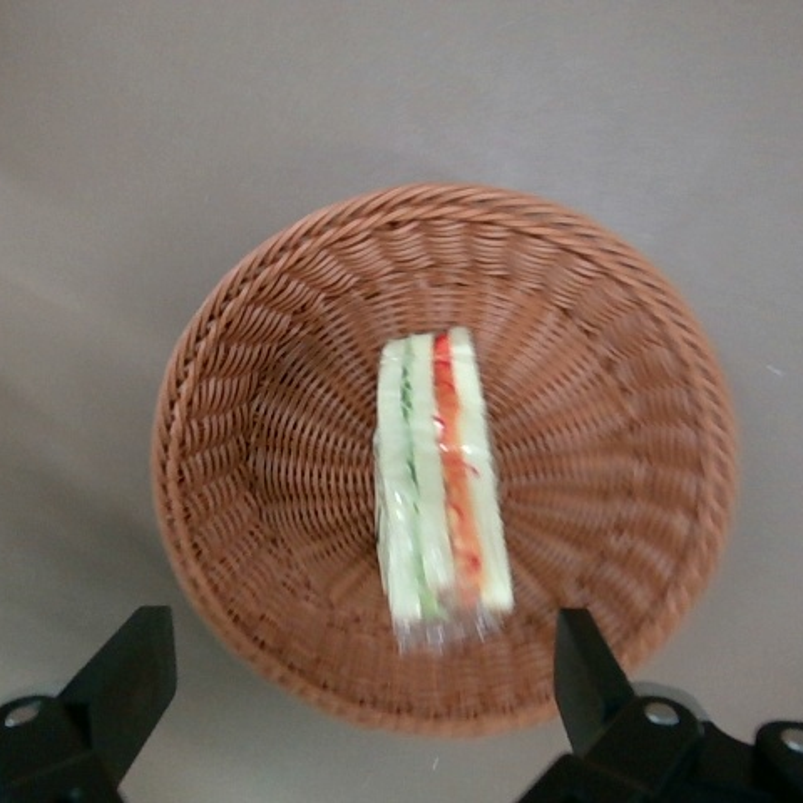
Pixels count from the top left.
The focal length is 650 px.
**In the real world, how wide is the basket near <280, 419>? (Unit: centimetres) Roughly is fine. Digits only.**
29

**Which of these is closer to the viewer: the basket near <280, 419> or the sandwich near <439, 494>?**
sandwich

